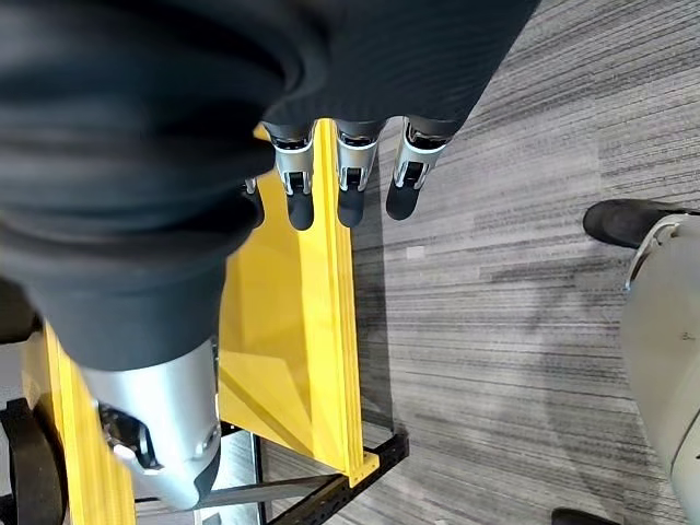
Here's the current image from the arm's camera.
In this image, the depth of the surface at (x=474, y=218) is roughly 604 mm.
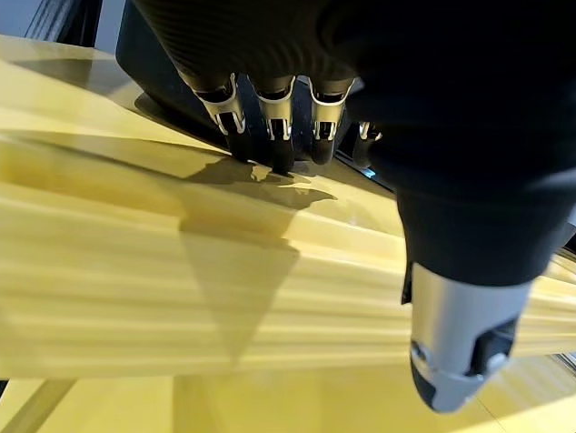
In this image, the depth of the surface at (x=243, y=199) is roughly 91 mm.
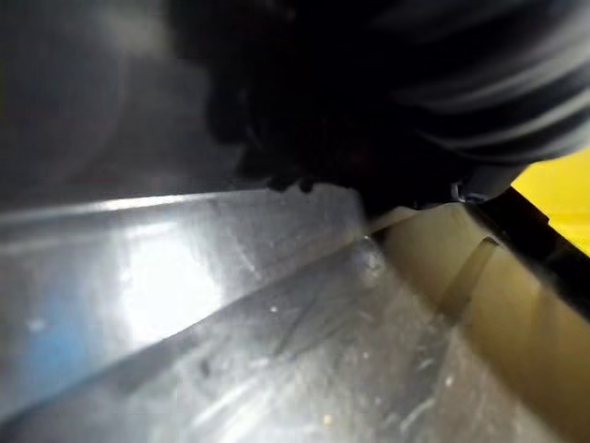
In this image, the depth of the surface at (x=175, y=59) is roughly 71 mm.
